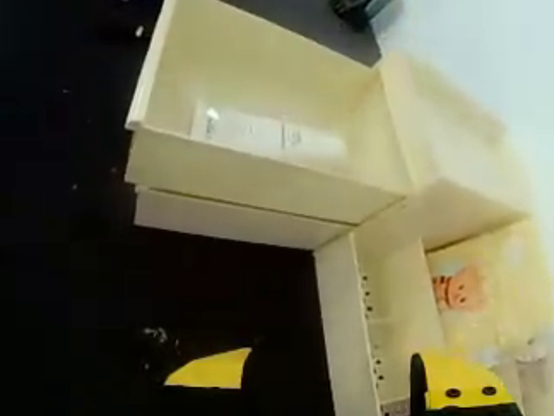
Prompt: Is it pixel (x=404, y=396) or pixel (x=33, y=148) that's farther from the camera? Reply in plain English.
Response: Comparing pixel (x=33, y=148) and pixel (x=404, y=396), the more distant object is pixel (x=404, y=396).

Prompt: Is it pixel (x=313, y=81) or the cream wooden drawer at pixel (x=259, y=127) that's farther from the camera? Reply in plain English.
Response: Comparing the cream wooden drawer at pixel (x=259, y=127) and pixel (x=313, y=81), the more distant object is pixel (x=313, y=81).

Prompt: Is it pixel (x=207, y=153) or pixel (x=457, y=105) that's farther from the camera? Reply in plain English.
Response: Comparing pixel (x=457, y=105) and pixel (x=207, y=153), the more distant object is pixel (x=457, y=105).

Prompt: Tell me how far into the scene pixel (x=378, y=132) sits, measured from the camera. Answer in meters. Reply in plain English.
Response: Pixel (x=378, y=132) is at a depth of 0.279m.

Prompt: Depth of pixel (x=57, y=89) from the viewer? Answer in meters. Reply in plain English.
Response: Measured from the camera, pixel (x=57, y=89) is 0.251m away.

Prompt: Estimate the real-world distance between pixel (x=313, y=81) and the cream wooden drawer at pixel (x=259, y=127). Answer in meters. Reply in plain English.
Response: The actual distance between pixel (x=313, y=81) and the cream wooden drawer at pixel (x=259, y=127) is close to 0.079m.

